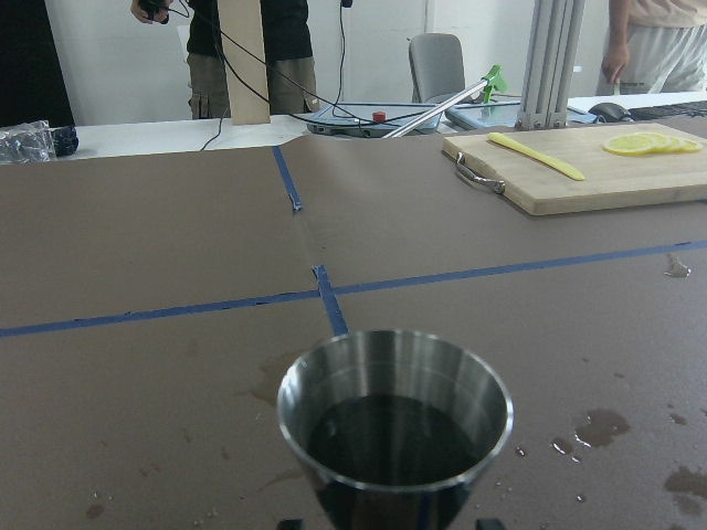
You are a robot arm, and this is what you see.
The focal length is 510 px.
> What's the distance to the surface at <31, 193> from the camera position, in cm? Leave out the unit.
55.4
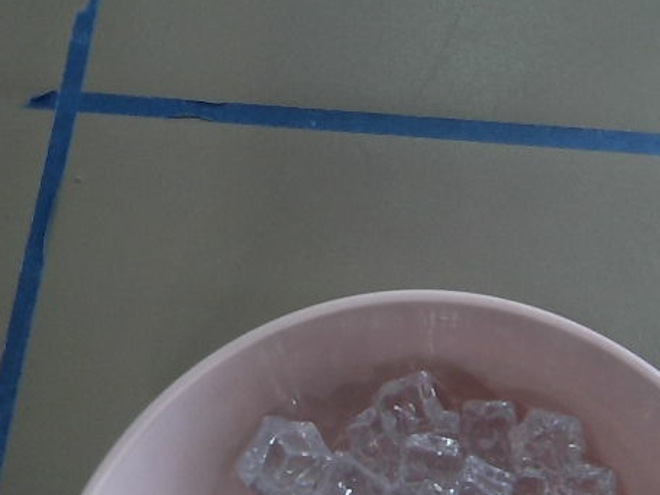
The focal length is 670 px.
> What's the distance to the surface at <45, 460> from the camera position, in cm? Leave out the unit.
28.4
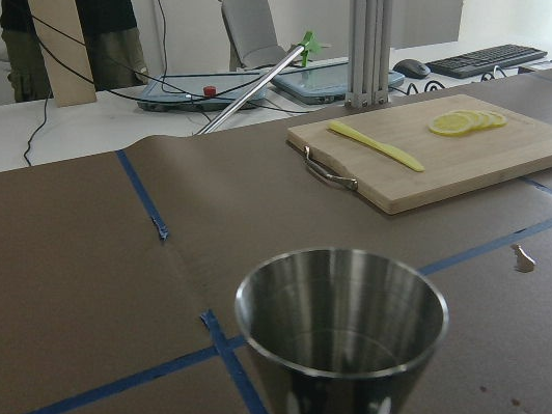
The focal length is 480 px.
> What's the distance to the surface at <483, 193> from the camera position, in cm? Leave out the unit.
52.4
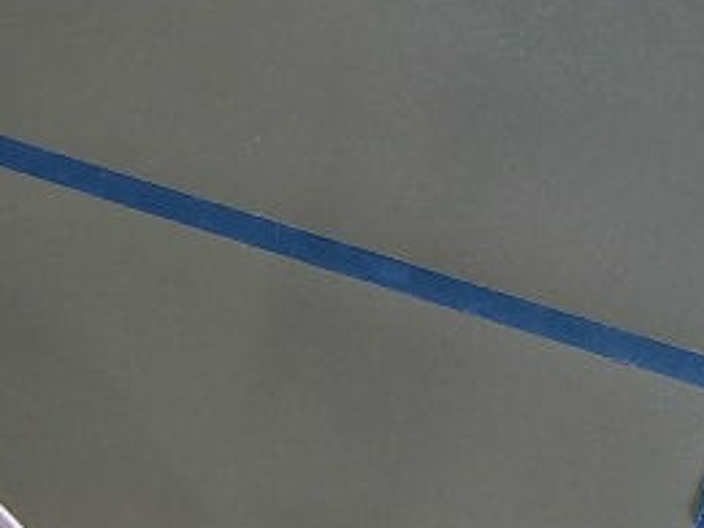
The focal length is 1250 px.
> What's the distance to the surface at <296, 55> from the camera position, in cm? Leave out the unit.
42.8
